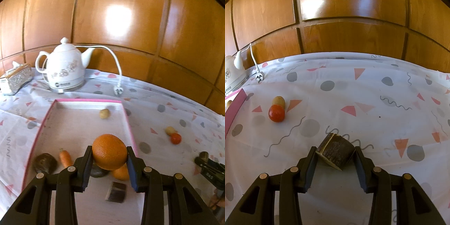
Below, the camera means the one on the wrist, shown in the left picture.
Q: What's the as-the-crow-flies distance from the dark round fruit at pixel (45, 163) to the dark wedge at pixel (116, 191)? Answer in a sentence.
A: As the crow flies, the dark round fruit at pixel (45, 163) to the dark wedge at pixel (116, 191) is 11.9 centimeters.
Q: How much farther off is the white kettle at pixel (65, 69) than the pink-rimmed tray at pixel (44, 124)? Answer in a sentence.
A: The depth of the white kettle at pixel (65, 69) exceeds that of the pink-rimmed tray at pixel (44, 124) by 10.4 centimeters.
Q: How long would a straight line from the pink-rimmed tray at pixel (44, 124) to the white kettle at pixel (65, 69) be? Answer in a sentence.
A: Going straight from the pink-rimmed tray at pixel (44, 124) to the white kettle at pixel (65, 69) covers 19.7 centimeters.
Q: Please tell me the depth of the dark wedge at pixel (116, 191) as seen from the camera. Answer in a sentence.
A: The depth of the dark wedge at pixel (116, 191) is 11.4 centimeters.
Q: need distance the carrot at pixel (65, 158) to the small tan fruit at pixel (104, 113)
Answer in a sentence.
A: Measured point to point, the carrot at pixel (65, 158) and the small tan fruit at pixel (104, 113) are 13.6 centimeters apart.
